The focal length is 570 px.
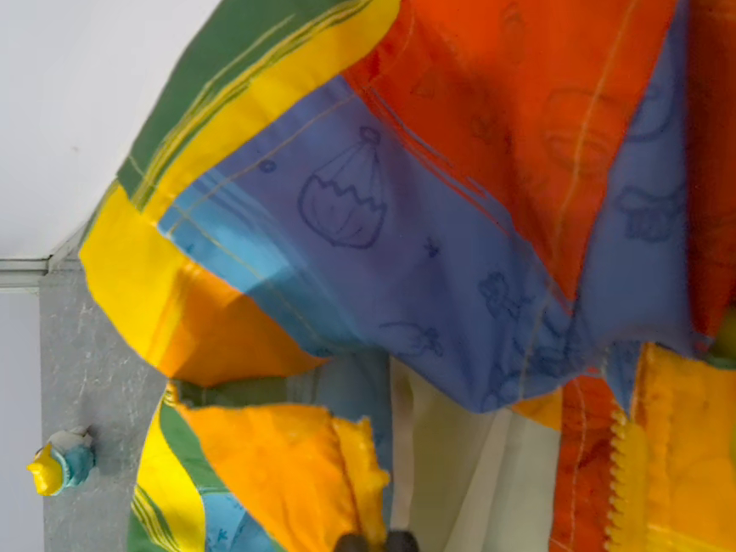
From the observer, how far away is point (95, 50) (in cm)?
33.0

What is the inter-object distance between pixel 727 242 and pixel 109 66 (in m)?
0.351

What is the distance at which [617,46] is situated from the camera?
0.093 metres

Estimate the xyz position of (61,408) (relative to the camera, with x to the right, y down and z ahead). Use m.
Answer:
(-0.343, 0.138, 0.647)

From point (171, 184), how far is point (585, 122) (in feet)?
0.326

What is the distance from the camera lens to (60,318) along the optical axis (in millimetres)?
659

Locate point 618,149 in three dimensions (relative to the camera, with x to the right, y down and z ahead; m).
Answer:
(0.042, -0.020, 0.095)

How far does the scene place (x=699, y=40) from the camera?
97 millimetres

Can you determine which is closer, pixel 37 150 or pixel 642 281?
pixel 642 281

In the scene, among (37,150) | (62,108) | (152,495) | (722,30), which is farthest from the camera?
(37,150)

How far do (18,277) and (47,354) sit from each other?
0.451 feet

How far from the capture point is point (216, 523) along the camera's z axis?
271 mm

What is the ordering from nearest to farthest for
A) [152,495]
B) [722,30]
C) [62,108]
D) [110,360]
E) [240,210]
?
[722,30] < [240,210] < [152,495] < [62,108] < [110,360]

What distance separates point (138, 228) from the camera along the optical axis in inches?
5.79

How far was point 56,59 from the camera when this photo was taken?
1.102 ft

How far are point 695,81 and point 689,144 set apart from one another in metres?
0.011

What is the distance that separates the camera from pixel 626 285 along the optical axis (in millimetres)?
102

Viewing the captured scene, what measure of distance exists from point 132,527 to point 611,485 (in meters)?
0.232

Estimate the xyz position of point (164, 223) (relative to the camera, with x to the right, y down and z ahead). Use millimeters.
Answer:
(-51, -13, 144)

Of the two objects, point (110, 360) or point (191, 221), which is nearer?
point (191, 221)

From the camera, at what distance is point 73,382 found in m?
0.608

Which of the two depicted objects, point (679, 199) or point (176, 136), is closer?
point (679, 199)
